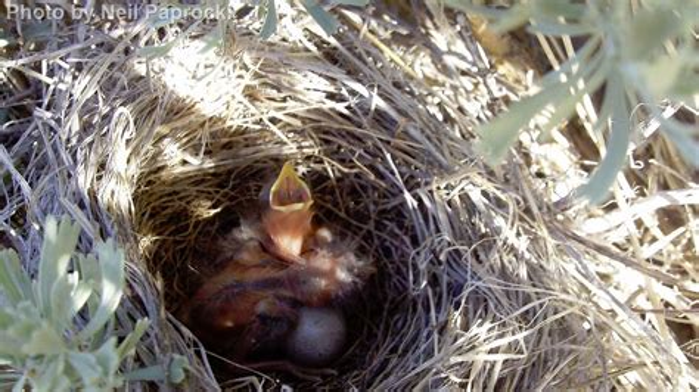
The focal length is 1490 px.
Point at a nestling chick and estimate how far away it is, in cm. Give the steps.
Pixel: (277, 280)
Opposite edges: (227, 354), (311, 198)
Span in the image = √((311 − 227)² + (354 − 198)²) = 177 px
Actual span ≈ 4.4 cm
Depth = focal length × actual span / span in the image = 1490 × 4.4 / 177 = 37.0 cm
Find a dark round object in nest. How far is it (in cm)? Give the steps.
Pixel: (317, 336)
Opposite edges: (295, 361), (339, 311)
Span in the image = √((339 − 295)² + (361 − 311)²) = 67 px
Actual span ≈ 1.6 cm
Depth = focal length × actual span / span in the image = 1490 × 1.6 / 67 = 35.6 cm
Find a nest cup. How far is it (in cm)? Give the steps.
Pixel: (241, 192)
Opposite edges: (140, 177), (409, 260)
Span in the image = √((409 − 140)² + (260 − 177)²) = 282 px
Actual span ≈ 7.0 cm
Depth = focal length × actual span / span in the image = 1490 × 7.0 / 282 = 37.0 cm
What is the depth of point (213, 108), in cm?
34.8
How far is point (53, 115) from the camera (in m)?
0.325
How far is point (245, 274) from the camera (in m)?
0.371
